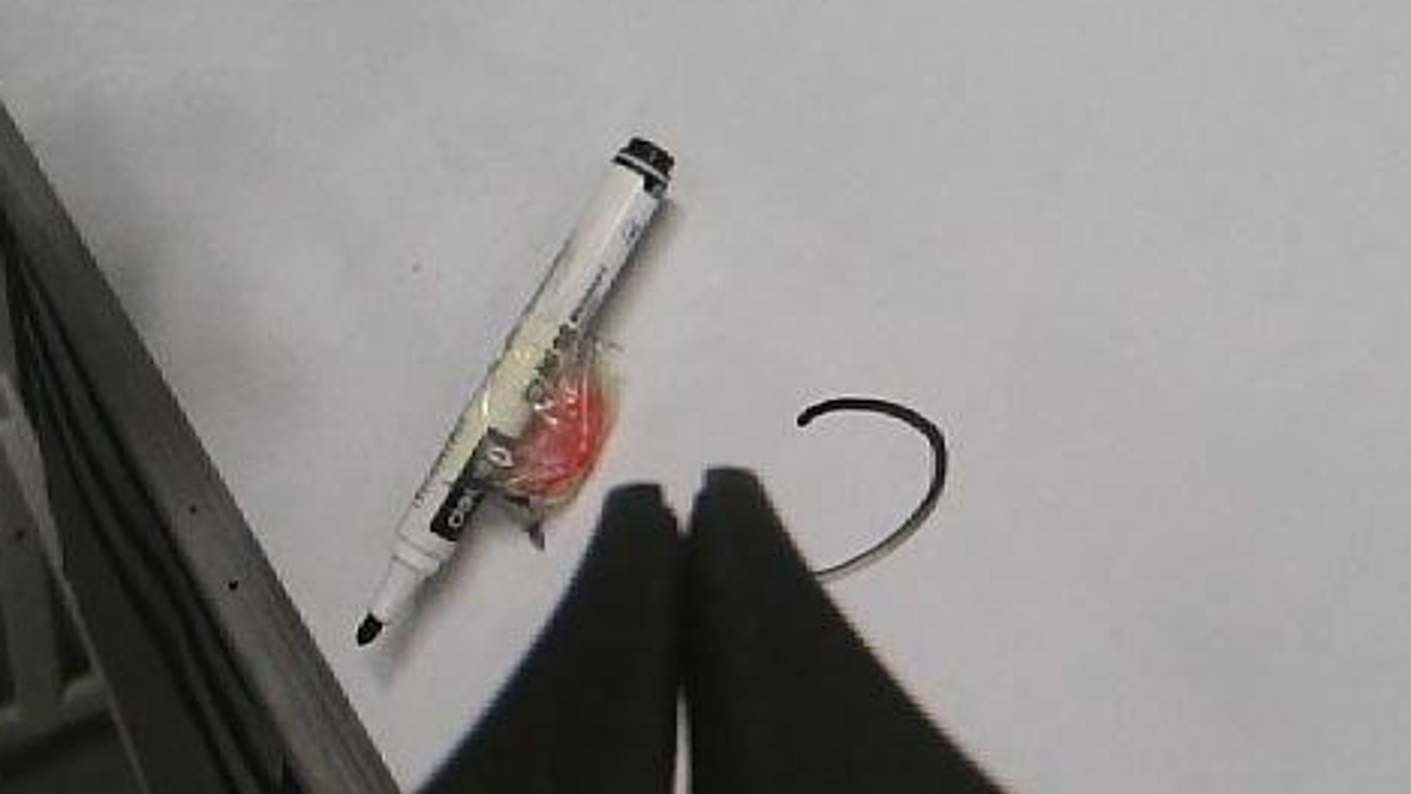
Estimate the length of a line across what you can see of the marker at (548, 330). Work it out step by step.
Physical size ≈ 13.9 cm
Edge pixels: (366, 646), (655, 146)
Size in the image = sqrt((655 - 366)^2 + (646 - 146)^2) = 578 px
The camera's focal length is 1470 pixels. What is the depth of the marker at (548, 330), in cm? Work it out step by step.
Distance from the camera = focal length * physical size / size in the image = 1470 * 13.9 / 578 = 35.4 cm
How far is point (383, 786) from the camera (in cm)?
35.3
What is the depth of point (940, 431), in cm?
31.6
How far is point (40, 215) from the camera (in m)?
0.55
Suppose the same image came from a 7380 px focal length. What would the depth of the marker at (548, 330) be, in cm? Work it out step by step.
Distance from the camera = focal length * physical size / size in the image = 7380 * 13.9 / 578 = 177.5 cm
